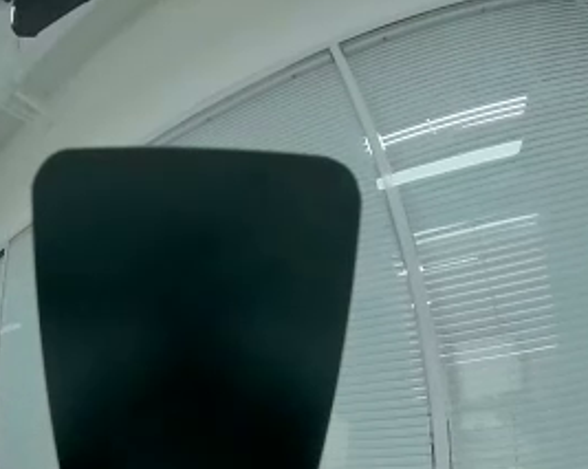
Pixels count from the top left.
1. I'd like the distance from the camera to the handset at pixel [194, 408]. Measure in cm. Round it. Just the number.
5
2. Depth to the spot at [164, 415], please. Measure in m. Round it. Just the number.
0.05
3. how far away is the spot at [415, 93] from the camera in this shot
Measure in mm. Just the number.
1041
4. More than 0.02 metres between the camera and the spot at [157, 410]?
Yes
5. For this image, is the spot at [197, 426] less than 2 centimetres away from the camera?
No
